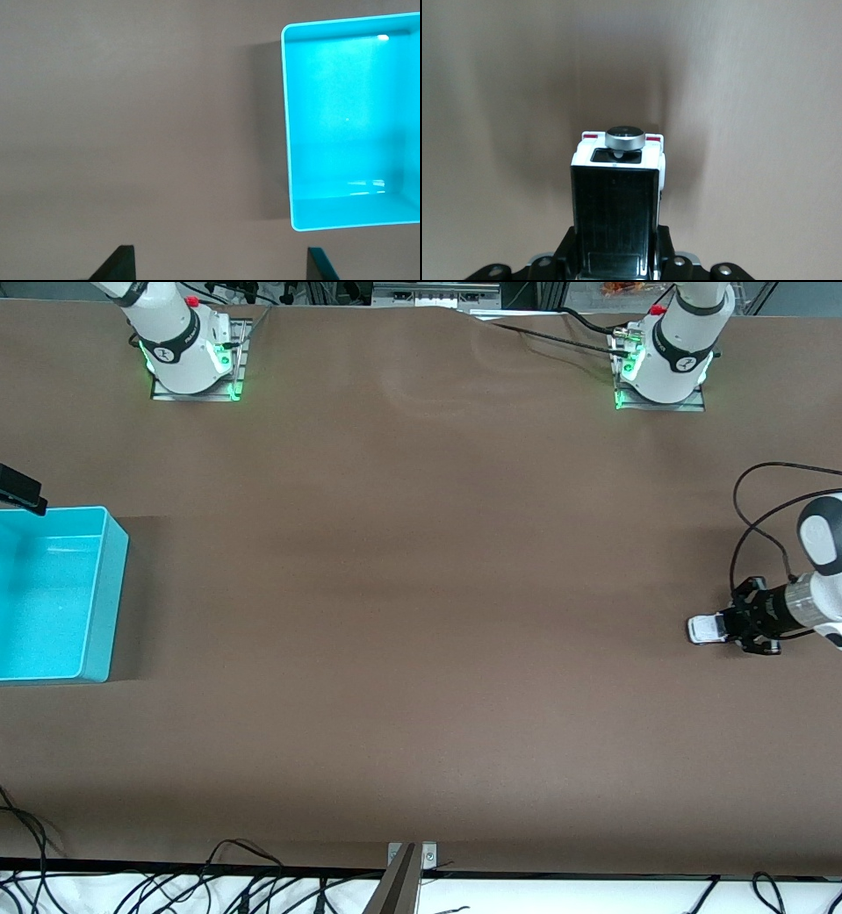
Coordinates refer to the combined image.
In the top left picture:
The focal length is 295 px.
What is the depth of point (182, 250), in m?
0.61
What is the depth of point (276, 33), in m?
0.51
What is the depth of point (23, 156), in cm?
56.9
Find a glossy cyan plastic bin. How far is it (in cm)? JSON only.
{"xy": [363, 62], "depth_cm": 51.3}
